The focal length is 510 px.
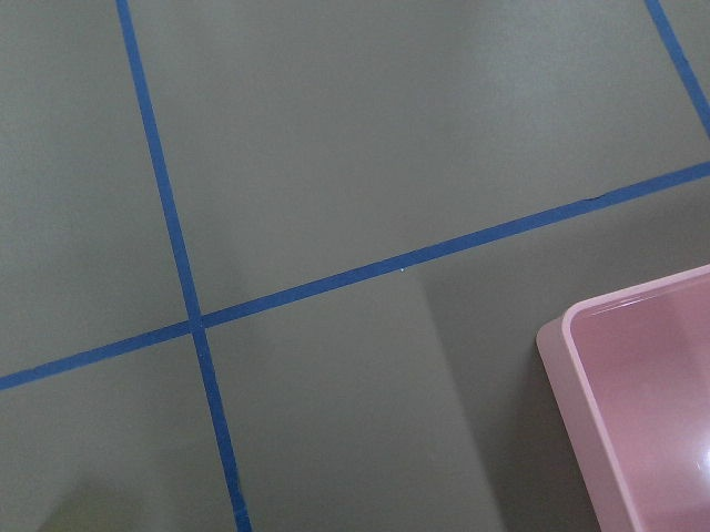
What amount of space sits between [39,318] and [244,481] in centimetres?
20.6

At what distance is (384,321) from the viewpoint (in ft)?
1.229

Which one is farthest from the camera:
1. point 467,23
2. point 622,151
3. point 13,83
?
point 13,83

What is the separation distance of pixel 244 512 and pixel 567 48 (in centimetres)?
41.7

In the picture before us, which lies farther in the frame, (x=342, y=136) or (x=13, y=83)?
(x=13, y=83)

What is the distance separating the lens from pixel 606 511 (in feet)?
0.975

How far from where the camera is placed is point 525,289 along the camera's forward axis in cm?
36.7

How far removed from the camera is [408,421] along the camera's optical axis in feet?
1.190

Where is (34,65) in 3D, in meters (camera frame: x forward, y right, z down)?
(0.437, -0.273, -0.173)

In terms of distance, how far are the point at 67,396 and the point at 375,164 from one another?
0.295 m

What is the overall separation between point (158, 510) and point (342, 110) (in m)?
0.329

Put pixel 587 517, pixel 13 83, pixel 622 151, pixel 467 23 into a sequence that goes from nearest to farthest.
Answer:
pixel 587 517
pixel 622 151
pixel 467 23
pixel 13 83

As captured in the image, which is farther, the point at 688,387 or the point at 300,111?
the point at 300,111

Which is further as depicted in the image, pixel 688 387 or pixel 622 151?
pixel 622 151

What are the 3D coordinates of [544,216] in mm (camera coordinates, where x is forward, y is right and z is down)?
(373, 137, -37)

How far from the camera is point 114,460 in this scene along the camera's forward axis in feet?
1.251

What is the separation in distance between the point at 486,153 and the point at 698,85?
0.161 meters

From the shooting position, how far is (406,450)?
360 millimetres

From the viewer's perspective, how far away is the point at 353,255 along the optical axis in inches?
15.13

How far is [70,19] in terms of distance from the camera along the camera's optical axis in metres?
0.441

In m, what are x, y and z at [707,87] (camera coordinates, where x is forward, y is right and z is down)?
(0.375, 0.258, -0.133)

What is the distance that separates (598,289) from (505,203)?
8.9cm

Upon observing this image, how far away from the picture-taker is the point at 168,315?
39.3cm
